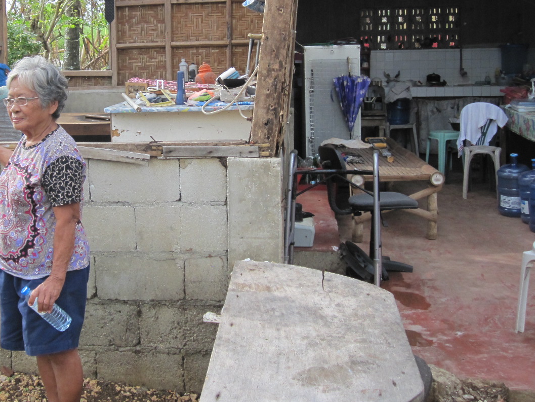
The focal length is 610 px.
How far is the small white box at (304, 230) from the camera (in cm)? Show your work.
Edges: (304, 218), (304, 247)
Real size ≈ 23.3 cm
Apparent size = 247 - 218 = 29 px
Distance = focal length × real size / apparent size = 610 × 23.3 / 29 = 490.1 cm
